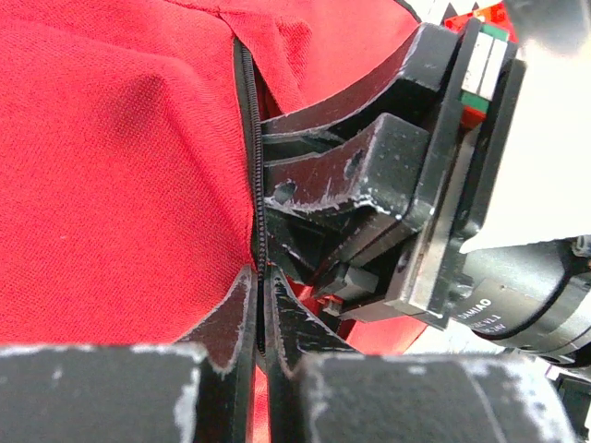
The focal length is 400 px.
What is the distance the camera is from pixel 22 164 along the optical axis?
13.3 cm

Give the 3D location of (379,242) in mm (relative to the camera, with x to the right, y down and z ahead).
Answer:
(22, 5, 107)

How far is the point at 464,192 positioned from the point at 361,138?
0.028m

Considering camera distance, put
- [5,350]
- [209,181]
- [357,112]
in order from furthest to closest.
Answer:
[209,181] > [357,112] > [5,350]

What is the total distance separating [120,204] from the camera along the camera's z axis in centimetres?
14.4

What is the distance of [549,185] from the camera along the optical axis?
10.6 cm

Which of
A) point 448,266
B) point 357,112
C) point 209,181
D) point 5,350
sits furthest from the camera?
point 209,181

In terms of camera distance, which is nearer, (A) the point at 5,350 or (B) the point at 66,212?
(A) the point at 5,350

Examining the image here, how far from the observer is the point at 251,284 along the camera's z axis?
0.393ft

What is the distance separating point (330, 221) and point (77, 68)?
10.4 cm

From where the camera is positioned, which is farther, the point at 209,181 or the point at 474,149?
the point at 209,181

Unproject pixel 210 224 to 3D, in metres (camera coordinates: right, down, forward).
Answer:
(-0.032, 0.001, 0.148)

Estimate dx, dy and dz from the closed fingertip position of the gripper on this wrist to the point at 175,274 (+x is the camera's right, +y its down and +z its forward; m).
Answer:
(-0.033, 0.001, 0.000)

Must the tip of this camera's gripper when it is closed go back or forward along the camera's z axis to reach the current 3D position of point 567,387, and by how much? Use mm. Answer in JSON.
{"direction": "forward", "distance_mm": 368}

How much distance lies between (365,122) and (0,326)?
141mm

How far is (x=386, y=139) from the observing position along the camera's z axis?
0.312ft

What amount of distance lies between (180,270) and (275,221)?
0.041 m

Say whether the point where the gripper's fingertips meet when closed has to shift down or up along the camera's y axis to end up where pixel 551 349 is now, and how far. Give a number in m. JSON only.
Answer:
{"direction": "down", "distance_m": 0.026}

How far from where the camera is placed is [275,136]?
149mm

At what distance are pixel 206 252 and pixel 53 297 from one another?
0.057m

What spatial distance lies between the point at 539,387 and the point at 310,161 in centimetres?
10.1

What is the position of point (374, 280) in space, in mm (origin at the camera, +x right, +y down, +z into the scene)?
(24, 18, 127)

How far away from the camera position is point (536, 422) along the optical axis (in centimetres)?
3.1

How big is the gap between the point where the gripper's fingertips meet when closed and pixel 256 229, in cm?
1.6

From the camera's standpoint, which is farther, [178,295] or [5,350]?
[178,295]

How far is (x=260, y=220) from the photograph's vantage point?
5.81 inches

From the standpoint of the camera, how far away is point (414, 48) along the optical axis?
10.8 centimetres
